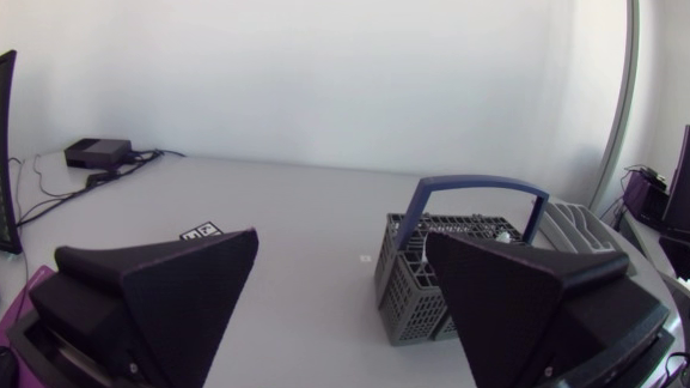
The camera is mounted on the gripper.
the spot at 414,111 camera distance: 0.75 m.
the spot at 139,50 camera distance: 0.55 m.
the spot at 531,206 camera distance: 0.74 m.
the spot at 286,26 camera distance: 0.60 m.
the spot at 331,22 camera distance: 0.60 m.
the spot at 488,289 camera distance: 0.07 m.
